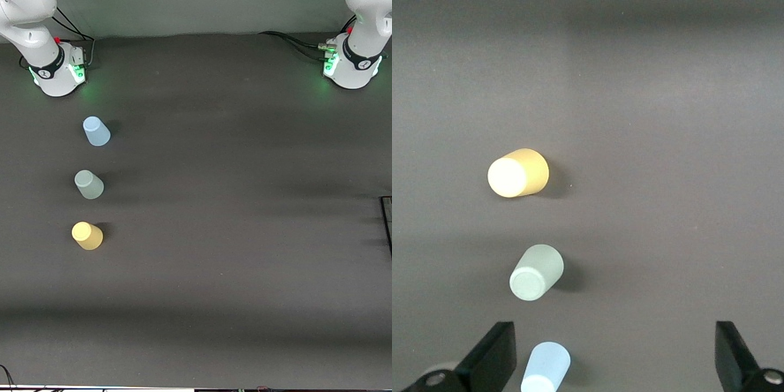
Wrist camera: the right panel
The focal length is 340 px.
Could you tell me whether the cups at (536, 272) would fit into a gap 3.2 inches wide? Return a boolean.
True

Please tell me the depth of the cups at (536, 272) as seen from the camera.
0.520 meters

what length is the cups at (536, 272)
0.102 meters

